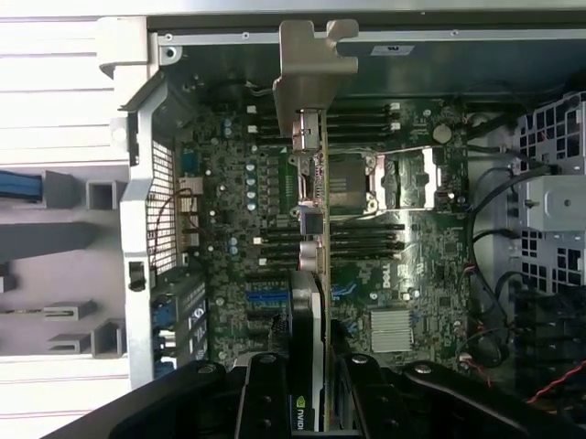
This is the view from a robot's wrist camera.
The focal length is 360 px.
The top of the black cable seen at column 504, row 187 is 8.4 cm above the tabletop.
